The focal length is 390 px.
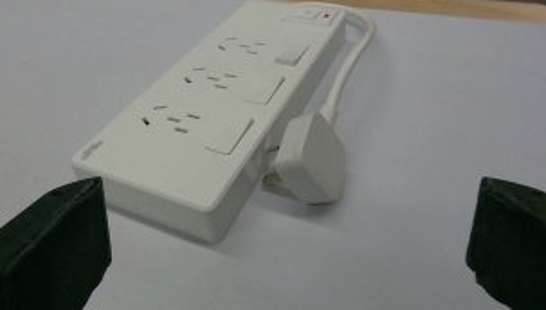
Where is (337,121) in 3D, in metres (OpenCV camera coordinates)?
(0.040, -0.021, 0.248)

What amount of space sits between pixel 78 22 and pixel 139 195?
27.5cm

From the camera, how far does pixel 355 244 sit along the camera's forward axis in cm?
18.1

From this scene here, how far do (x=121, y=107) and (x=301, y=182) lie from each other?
0.152 metres

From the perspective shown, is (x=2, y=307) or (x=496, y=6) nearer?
(x=2, y=307)

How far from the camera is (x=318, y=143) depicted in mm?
188

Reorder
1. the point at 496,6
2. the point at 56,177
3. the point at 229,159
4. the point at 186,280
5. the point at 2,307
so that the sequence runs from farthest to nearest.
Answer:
1. the point at 496,6
2. the point at 56,177
3. the point at 229,159
4. the point at 186,280
5. the point at 2,307

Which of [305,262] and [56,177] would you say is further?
[56,177]

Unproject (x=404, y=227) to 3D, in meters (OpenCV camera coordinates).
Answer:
(0.062, 0.035, 0.187)

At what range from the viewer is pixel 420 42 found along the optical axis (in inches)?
12.52

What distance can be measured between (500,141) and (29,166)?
27.5cm

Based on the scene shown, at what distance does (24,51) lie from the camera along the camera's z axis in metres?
0.336

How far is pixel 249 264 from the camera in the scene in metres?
0.175

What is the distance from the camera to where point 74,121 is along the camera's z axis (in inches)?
10.13

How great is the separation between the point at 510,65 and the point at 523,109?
0.172 ft

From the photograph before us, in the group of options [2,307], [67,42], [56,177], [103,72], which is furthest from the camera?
[67,42]

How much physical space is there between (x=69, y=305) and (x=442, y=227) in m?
0.165

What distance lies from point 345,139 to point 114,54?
210mm

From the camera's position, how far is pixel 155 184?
18.0 centimetres

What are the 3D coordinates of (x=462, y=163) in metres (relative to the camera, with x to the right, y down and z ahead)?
(0.102, 0.005, 0.218)

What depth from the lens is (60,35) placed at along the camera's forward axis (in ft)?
1.173

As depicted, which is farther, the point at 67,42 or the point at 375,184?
the point at 67,42

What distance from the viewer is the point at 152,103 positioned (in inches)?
8.97
